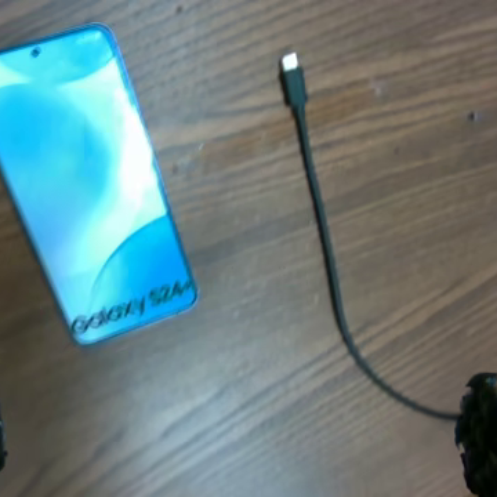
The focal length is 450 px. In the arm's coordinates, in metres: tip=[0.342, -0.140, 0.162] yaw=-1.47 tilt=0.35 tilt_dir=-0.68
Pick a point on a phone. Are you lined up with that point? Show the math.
Phone: pixel (49, 90)
Spot straight below the gripper: (143, 252)
Offset right in the image ≈ -0.044 m
Offset up in the image ≈ 0.084 m
Image right, in the arm's axes = (cos(yaw), sin(yaw)) = (cos(-1.47), sin(-1.47)) = (0.101, -0.995)
Image up, in the arm's axes = (-sin(yaw), cos(yaw)) = (0.995, 0.101)
Move = offset right * image right + offset up * image up = -0.044 * (0.101, -0.995) + 0.084 * (0.995, 0.101) = (0.079, 0.052) m
New position = tip + move = (0.342, -0.140) + (0.079, 0.052) = (0.421, -0.088) m
Length of the move = sqrt(0.079^2 + 0.052^2) = 0.095 m
Lined up (within 0.02 m)? 0.095 >= 0.02, so no
